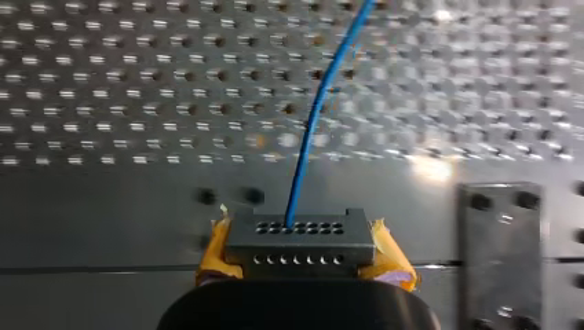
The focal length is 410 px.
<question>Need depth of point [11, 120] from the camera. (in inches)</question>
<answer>9.9 in.</answer>
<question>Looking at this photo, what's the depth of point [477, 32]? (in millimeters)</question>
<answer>254 mm.</answer>
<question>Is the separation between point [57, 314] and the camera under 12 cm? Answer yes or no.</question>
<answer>No.</answer>
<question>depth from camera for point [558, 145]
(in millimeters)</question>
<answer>260 mm.</answer>
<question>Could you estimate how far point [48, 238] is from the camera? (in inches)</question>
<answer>10.2 in.</answer>
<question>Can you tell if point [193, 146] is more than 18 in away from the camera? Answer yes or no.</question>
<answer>No.</answer>
